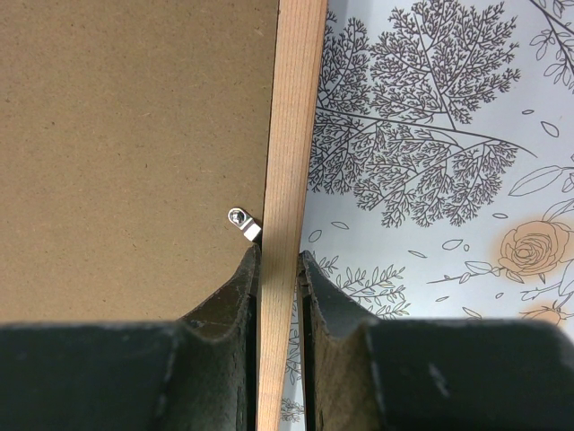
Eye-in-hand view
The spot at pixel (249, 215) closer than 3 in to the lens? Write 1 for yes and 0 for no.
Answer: 0
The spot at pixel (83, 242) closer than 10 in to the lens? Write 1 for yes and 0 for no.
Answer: 1
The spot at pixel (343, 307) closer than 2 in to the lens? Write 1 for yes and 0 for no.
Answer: 0
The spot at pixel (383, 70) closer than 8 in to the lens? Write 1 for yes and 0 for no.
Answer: 1
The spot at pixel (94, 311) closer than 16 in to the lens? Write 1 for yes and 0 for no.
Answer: 1
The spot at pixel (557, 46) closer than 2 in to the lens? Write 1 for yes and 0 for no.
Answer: 0
